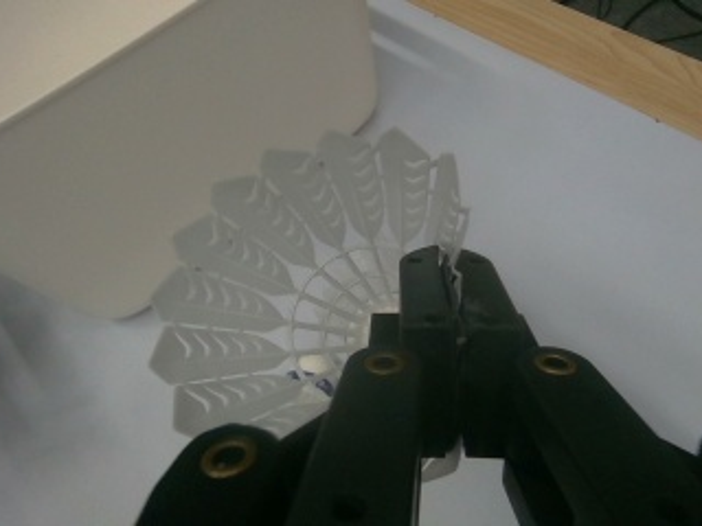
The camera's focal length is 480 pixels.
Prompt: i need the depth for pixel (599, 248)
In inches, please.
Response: Roughly 10.7 inches from the viewpoint.

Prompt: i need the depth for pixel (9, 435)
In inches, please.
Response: Roughly 11.2 inches from the viewpoint.

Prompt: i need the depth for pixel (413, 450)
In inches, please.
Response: Roughly 2.2 inches from the viewpoint.

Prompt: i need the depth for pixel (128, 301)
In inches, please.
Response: Roughly 11.2 inches from the viewpoint.

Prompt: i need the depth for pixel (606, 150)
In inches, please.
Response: Roughly 11.9 inches from the viewpoint.

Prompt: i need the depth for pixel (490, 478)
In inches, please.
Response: Roughly 8.9 inches from the viewpoint.

